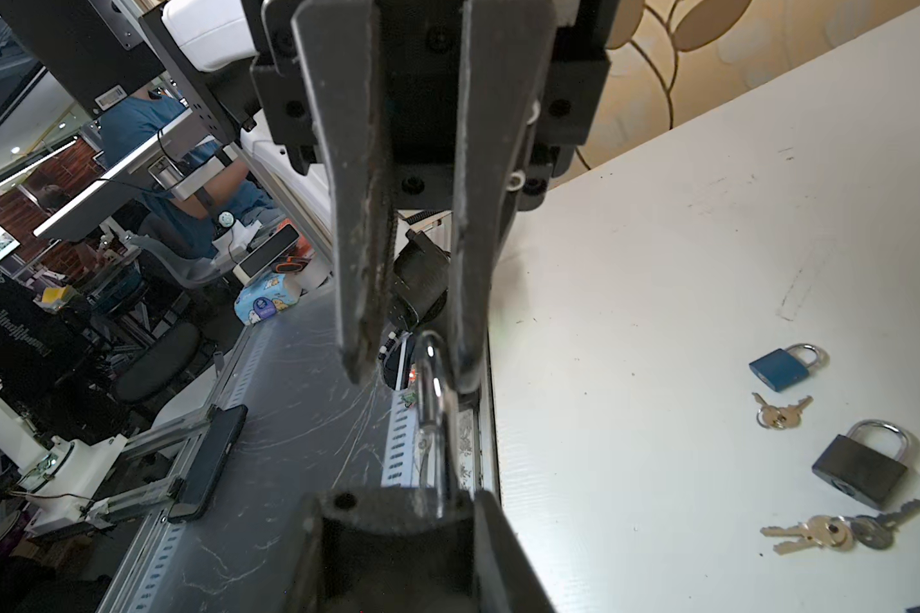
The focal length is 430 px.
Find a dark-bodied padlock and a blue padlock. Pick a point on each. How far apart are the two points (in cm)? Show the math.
Dark-bodied padlock: at (866, 475), depth ≈ 25.4 cm
Blue padlock: at (780, 370), depth ≈ 32.2 cm
Difference across the image ≈ 4.4 cm
Depth difference = 32.2 - 25.4 = 6.8 cm
Straight-line distance = sqrt(difference across the image^2 + depth difference^2) = sqrt(4.4^2 + 6.8^2) = 8.1 cm
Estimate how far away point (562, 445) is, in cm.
38.3
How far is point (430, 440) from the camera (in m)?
0.110
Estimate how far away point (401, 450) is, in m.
0.474
